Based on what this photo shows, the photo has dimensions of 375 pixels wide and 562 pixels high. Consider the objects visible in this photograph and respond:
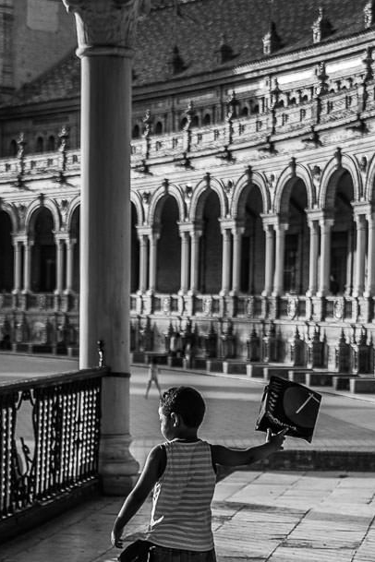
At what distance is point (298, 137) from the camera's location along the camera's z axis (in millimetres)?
49450

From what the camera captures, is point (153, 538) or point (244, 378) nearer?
point (153, 538)

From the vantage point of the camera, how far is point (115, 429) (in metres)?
12.3

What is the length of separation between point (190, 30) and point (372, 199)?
31493mm

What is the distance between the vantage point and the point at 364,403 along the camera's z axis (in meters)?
35.3

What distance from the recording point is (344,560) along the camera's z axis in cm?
920

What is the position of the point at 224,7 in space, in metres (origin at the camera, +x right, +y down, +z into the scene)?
(1.83, -13.36, 73.89)

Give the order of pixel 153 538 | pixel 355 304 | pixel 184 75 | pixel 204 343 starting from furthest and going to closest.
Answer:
pixel 184 75, pixel 204 343, pixel 355 304, pixel 153 538

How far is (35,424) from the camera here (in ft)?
34.9

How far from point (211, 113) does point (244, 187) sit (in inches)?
485

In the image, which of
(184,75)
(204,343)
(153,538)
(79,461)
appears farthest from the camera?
(184,75)

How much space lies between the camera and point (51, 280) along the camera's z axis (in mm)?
72060

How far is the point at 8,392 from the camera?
9.93m

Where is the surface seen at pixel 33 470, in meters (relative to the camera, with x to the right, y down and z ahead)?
(-1.07, 1.32, 10.48)

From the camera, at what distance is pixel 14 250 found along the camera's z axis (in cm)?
7608

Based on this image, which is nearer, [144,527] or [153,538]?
[153,538]

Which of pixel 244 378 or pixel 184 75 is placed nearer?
pixel 244 378

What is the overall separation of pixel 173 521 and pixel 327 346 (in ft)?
133

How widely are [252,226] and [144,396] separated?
21.9 m

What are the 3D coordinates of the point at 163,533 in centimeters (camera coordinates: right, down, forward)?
(-10, 104, 617)

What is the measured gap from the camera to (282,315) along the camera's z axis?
166 feet

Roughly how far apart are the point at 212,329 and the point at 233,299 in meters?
1.38

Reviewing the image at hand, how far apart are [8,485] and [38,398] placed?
2.70 feet
